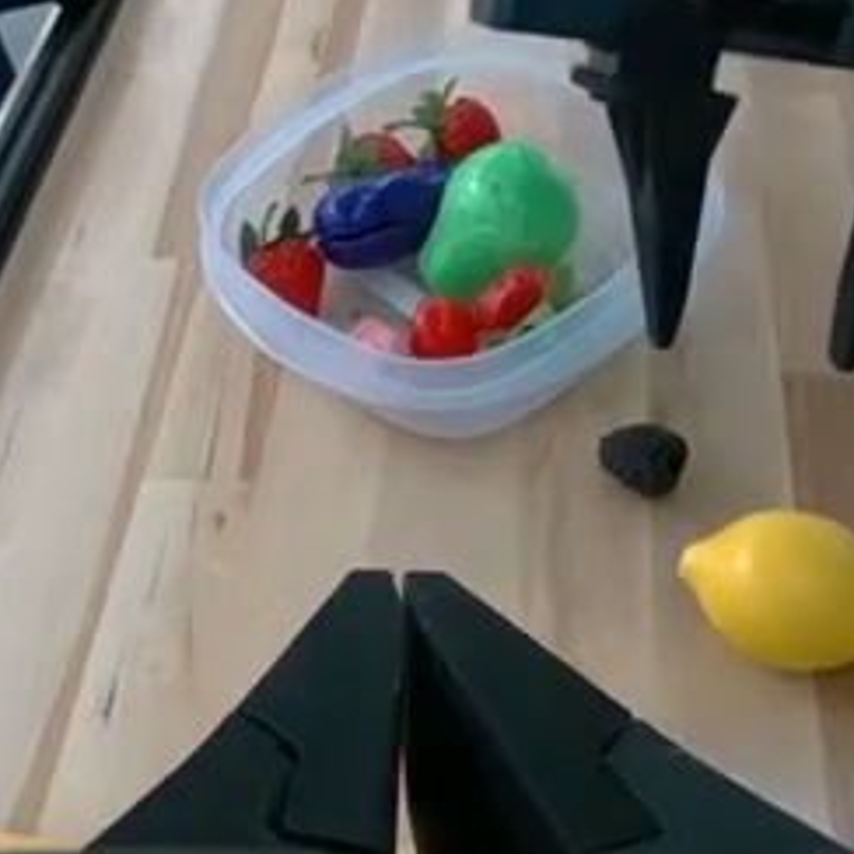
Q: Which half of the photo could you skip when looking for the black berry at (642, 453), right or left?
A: left
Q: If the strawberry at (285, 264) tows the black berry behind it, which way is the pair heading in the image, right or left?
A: left
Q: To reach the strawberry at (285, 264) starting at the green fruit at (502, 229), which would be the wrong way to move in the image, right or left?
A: right
